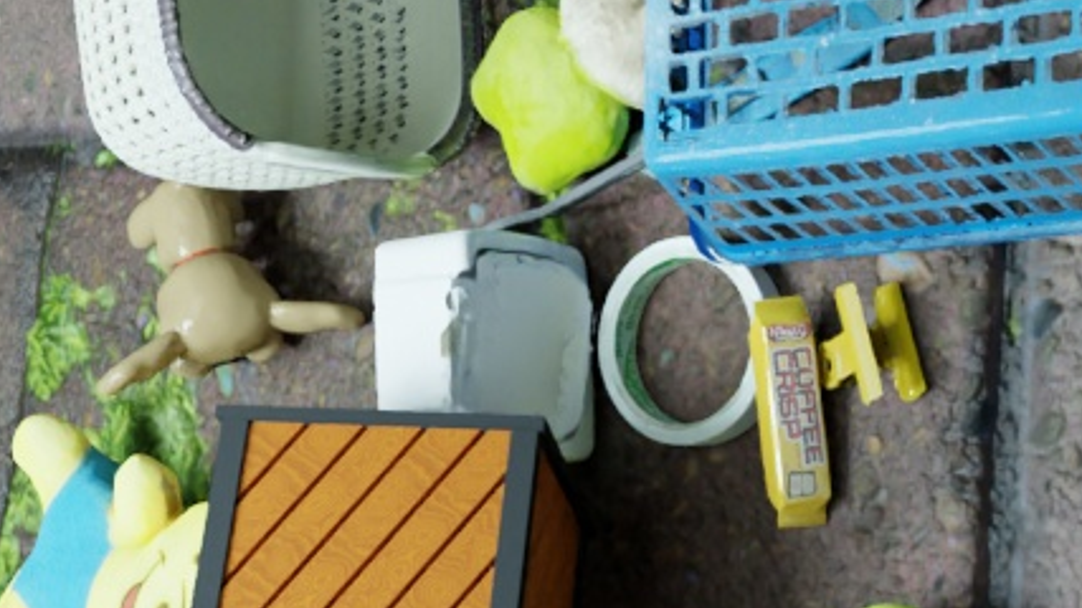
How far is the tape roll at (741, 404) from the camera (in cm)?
104.2
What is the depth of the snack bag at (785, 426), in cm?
99.7
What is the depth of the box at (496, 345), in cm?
104.8
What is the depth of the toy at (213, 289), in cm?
118.3
